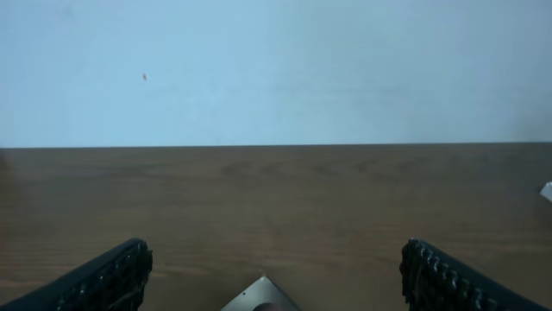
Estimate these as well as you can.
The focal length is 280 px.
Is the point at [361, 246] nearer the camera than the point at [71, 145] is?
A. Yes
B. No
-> A
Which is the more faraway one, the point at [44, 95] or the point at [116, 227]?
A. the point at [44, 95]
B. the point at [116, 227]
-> A
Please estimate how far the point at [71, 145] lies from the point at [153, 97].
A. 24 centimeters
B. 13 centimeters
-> A
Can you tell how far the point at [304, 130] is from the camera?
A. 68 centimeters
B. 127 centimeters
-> A
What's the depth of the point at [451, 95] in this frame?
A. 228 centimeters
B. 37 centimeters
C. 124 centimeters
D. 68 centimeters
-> D
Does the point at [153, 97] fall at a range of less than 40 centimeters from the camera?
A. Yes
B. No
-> B
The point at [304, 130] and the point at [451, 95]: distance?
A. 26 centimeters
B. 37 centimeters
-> B
